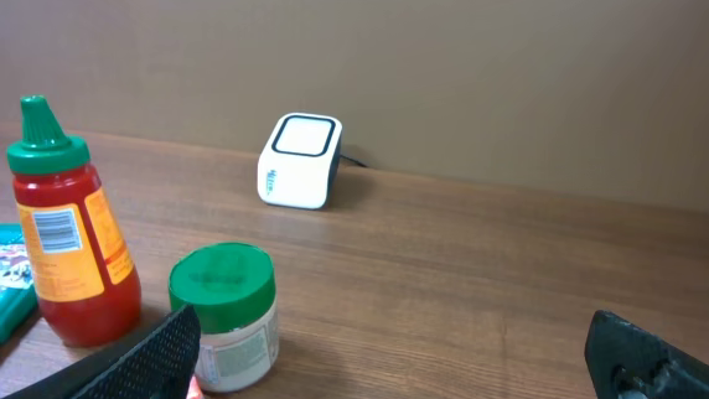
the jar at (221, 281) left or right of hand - left
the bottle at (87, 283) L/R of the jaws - left
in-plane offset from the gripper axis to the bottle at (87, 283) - 21.0 cm left; 10.5 cm down
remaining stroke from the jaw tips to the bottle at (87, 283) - 14.6 cm
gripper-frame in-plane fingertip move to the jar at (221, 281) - 10.9 cm left; 9.1 cm down
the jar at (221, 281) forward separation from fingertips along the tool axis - 13.1 cm
